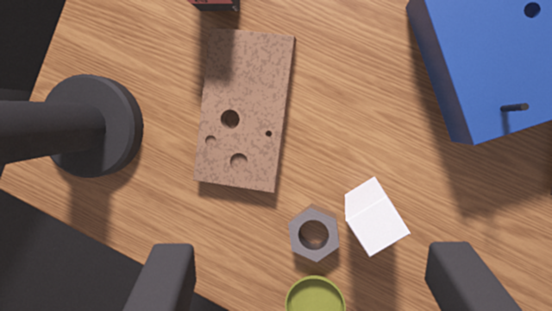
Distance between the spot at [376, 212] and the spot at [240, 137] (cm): 13.8
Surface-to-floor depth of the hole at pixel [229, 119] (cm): 1.4
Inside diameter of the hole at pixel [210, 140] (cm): 1.0
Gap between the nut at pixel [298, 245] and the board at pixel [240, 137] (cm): 2.6
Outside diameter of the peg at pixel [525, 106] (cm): 0.4
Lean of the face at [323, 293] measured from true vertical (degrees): 90
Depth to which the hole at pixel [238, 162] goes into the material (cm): 0.5
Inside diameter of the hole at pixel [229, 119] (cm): 1.6
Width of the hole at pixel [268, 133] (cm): 0.6
